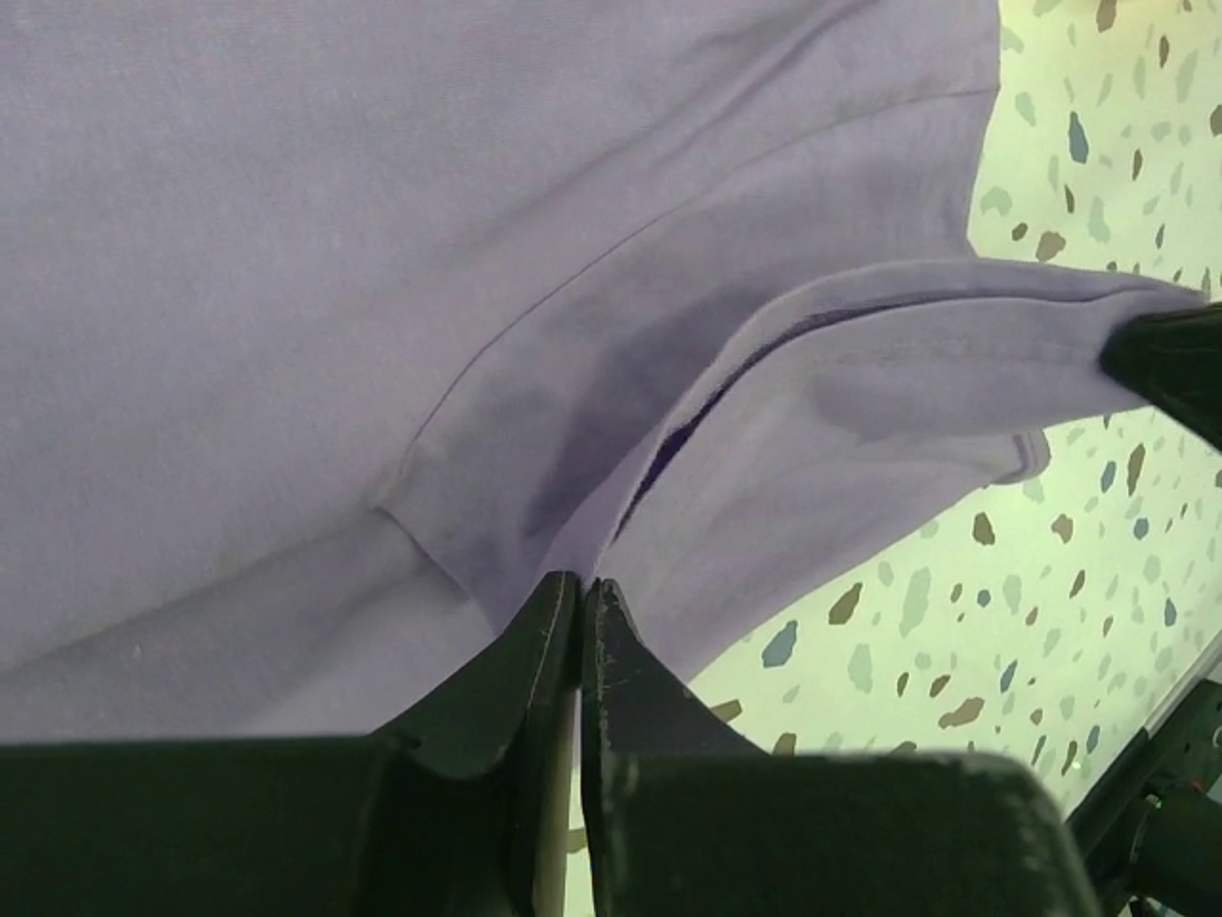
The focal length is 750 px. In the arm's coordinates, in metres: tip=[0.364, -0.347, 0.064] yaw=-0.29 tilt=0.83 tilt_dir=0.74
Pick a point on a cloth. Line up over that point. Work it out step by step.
Cloth: pixel (375, 277)
Going straight down, the gripper lands at: (499, 536)
Gap right in the picture ≈ -0.027 m
Gap up in the picture ≈ 0.062 m
Picture right, in the arm's axes = (cos(yaw), sin(yaw)) = (cos(-0.29), sin(-0.29)) = (0.958, -0.286)
Picture up, in the arm's axes = (-sin(yaw), cos(yaw)) = (0.286, 0.958)
Move = gap right × picture right + gap up × picture up = -0.027 × (0.958, -0.286) + 0.062 × (0.286, 0.958) = (-0.008, 0.067) m
New position = tip + move = (0.364, -0.347) + (-0.008, 0.067) = (0.356, -0.280) m
Length of the move = √((-0.008)² + 0.067²) = 0.067 m
Already lined up (within 0.02 m)? 0.067 ≥ 0.02, so no
